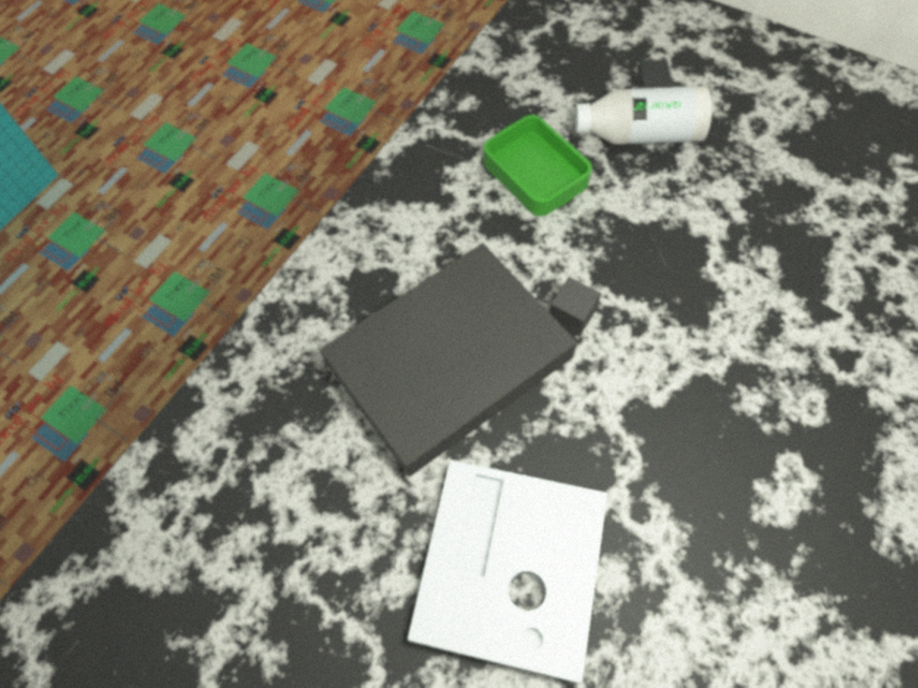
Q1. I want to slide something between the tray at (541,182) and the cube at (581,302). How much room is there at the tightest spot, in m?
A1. 0.10 m.

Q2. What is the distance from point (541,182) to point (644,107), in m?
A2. 0.13 m.

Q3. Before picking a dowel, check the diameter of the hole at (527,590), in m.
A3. 0.03 m.

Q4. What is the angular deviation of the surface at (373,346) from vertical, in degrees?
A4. 90°.

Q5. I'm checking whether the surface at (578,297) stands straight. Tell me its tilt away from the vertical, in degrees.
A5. 90°.

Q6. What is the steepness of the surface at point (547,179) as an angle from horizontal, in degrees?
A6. 0°.

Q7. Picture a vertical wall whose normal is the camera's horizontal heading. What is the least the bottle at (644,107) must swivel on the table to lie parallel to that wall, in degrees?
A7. 1°.

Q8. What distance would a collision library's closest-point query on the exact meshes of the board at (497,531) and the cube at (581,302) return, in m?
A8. 0.15 m.

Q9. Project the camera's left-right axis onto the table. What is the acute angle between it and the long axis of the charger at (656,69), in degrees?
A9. 90°.

